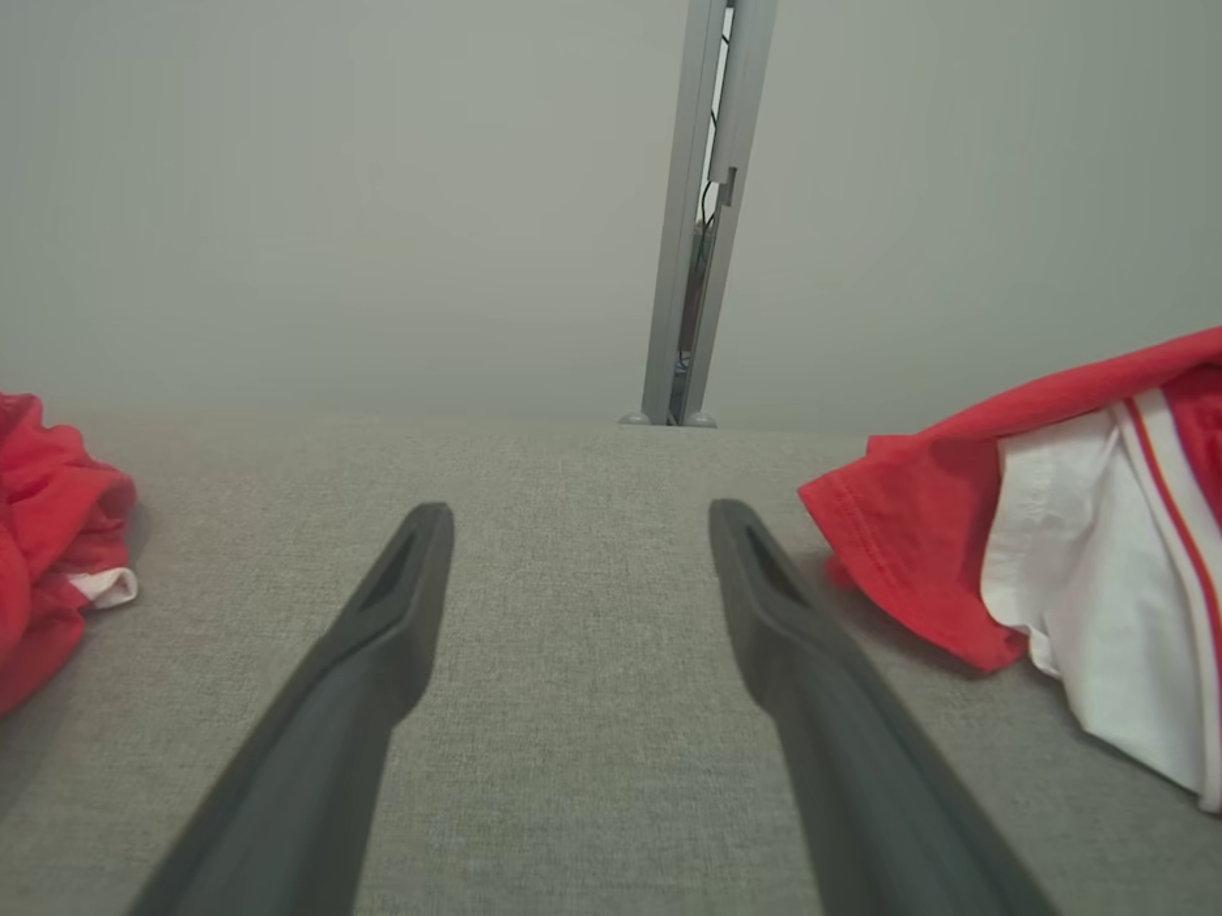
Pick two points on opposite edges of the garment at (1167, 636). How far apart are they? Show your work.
Physical span ≈ 15.3 cm
Endpoints: (1089, 366), (1218, 811)
Apparent span = √((1218 - 1089)² + (811 - 366)²) = 463 px
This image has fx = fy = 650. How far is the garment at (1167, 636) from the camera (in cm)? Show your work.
Distance from the camera = focal length · physical span / apparent span = 650 · 15.3 / 463 = 21.5 cm
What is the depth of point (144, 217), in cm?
61.0
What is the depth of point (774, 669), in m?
0.076
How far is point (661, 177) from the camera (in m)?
0.590
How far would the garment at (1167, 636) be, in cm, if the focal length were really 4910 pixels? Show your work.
Distance from the camera = focal length · physical span / apparent span = 4910 · 15.3 / 463 = 162.3 cm
